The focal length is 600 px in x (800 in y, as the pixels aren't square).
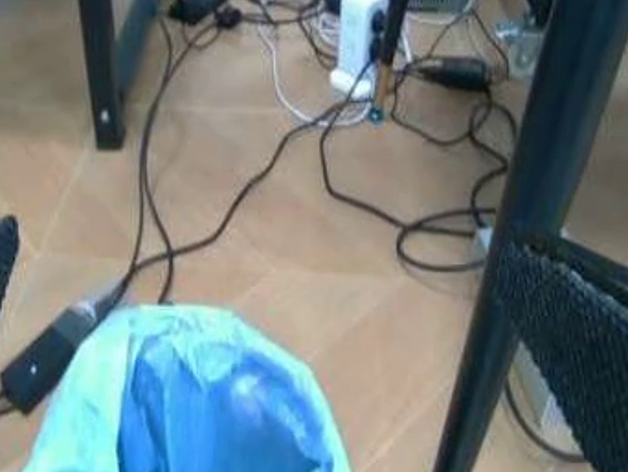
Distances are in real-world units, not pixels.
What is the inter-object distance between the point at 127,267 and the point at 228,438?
477 mm

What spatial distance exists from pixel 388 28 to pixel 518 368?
52.7 cm

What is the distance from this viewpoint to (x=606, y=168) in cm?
114.8

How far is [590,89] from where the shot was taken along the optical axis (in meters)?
0.407

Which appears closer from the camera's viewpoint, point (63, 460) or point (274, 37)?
point (63, 460)

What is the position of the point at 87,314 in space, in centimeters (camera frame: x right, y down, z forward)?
(-32.3, 8.5, 80.7)

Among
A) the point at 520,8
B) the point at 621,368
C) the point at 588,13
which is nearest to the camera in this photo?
the point at 621,368

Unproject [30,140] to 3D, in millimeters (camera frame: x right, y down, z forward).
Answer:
(-574, -145, 1127)

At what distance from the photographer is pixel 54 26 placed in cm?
146.3

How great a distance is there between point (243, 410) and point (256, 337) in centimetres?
4.9

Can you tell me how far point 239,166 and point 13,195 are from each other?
41.8 cm

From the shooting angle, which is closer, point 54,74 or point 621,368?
point 621,368

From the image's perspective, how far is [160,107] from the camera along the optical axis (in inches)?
48.05

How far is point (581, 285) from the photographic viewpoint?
0.105 m

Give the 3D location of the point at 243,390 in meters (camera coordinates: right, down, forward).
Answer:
(-0.060, 0.096, 0.491)

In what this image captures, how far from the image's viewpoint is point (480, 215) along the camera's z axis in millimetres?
1040

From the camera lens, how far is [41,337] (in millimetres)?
766

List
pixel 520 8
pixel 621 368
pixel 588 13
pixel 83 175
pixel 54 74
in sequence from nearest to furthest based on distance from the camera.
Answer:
pixel 621 368
pixel 588 13
pixel 83 175
pixel 54 74
pixel 520 8

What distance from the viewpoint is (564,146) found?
42.2cm

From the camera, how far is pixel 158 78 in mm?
1305

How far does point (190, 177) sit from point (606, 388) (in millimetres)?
1017

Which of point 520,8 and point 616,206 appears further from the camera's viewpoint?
point 520,8

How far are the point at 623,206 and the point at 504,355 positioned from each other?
69.5cm
